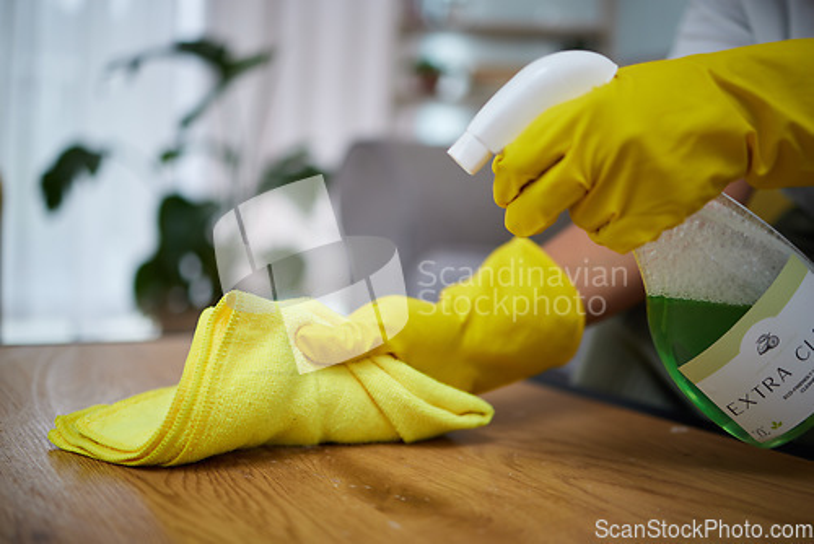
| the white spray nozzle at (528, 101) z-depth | 647 millimetres. |
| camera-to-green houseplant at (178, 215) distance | 1871 millimetres. |
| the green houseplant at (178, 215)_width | 500 millimetres. |
